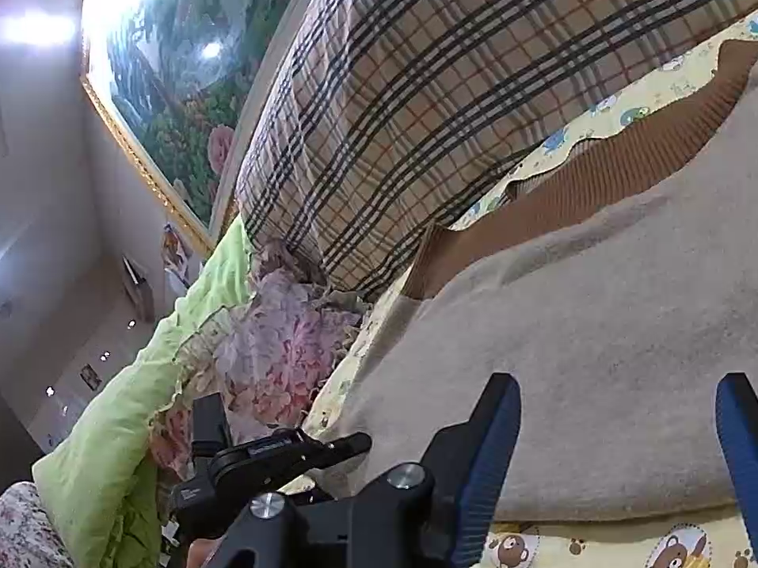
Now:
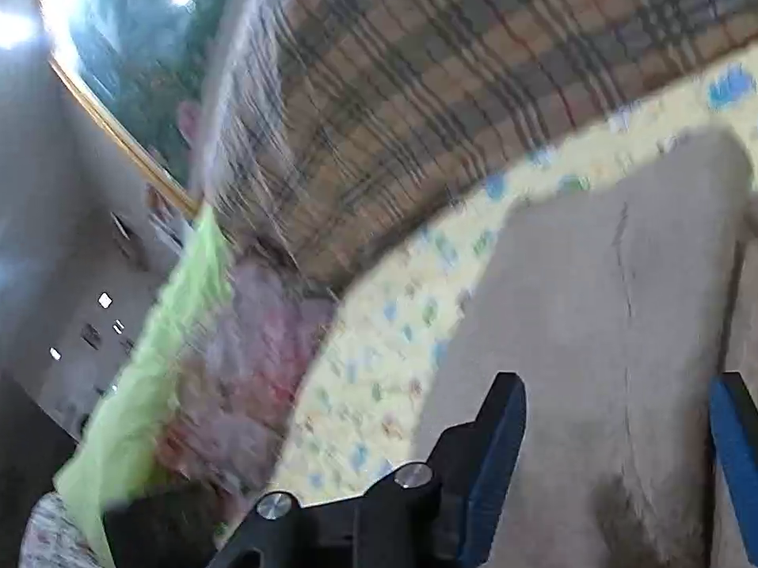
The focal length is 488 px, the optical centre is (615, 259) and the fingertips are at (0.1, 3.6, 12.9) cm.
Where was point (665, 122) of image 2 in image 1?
[713, 52]
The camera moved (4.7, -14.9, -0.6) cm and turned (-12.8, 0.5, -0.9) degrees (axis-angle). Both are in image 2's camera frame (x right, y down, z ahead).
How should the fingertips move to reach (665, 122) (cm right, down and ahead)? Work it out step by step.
In image 1: (713, 52)
Lens distortion: too large to triangulate
Estimated depth ~ 32.9 cm
Right of the camera ~ 3.5 cm
Down from the camera ~ -9.6 cm
Offset = (right, down, depth) - fingertips = (3.5, -9.6, 32.9) - (0.1, 3.6, 12.9) = (3.4, -13.2, 20.0) cm
Between the fingers? no
